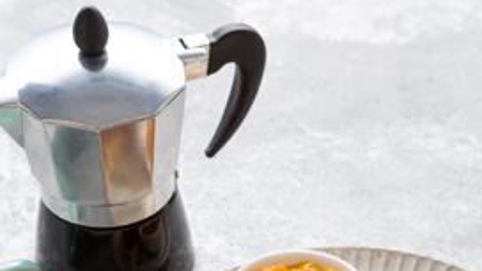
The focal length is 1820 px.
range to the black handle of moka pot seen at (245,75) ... 3.4 feet
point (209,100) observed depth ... 4.0 feet
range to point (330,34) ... 4.2 feet
